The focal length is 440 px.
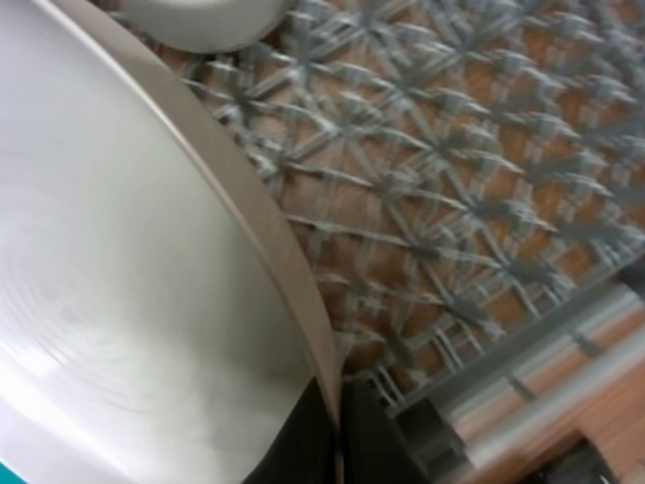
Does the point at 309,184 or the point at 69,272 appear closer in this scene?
the point at 69,272

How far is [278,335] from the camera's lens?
114 millimetres

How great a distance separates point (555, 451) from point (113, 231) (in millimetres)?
385

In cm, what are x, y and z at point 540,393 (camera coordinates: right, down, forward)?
(13.4, 9.3, 26.2)

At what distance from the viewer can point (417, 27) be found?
318 mm

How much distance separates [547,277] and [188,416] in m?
0.286

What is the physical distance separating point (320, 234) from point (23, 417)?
0.208 meters

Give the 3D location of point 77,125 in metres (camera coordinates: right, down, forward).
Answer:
(-0.061, -0.029, 0.110)

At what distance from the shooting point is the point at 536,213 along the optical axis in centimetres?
32.6

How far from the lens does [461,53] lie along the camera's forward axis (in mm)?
319

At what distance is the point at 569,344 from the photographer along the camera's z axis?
0.285 m

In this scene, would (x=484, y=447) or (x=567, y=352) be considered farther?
(x=567, y=352)

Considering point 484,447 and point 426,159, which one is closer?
point 484,447

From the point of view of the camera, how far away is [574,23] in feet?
1.034

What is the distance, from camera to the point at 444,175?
1.057 feet

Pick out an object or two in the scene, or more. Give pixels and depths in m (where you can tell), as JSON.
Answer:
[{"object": "dishwasher rack", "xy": [518, 202], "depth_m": 0.325}, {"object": "white bowl", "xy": [202, 14]}]

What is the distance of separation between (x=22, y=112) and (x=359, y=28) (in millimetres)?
257

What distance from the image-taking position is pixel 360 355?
33.2 centimetres
